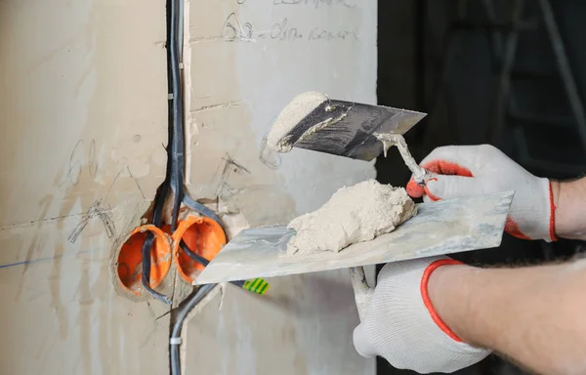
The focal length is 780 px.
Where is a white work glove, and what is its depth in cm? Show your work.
Pixel: (491, 180)
Opposite edges: (425, 158), (554, 215)
Span in the image = √((554 - 425)² + (215 - 158)²) = 141 px
Actual span ≈ 13.8 cm
Distance = focal length × actual span / span in the image = 780 × 13.8 / 141 = 76.3 cm
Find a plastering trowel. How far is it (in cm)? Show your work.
Pixel: (385, 248)
Opposite edges: (218, 254), (511, 192)
Span in the image = √((511 - 218)² + (254 - 192)²) = 299 px
Actual span ≈ 25.6 cm
Distance = focal length × actual span / span in the image = 780 × 25.6 / 299 = 66.8 cm
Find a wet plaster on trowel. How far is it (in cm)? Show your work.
Pixel: (351, 218)
Opposite edges: (287, 244), (408, 196)
Span in the image = √((408 - 287)² + (244 - 196)²) = 130 px
Actual span ≈ 11.2 cm
Distance = focal length × actual span / span in the image = 780 × 11.2 / 130 = 67.2 cm
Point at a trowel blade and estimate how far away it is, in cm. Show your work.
Pixel: (385, 247)
Opposite edges: (194, 282), (505, 218)
Span in the image = √((505 - 194)² + (282 - 218)²) = 318 px
Actual span ≈ 26.1 cm
Distance = focal length × actual span / span in the image = 780 × 26.1 / 318 = 64.0 cm
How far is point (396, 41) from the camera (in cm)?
101.9
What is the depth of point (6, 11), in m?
0.64
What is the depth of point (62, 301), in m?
0.69
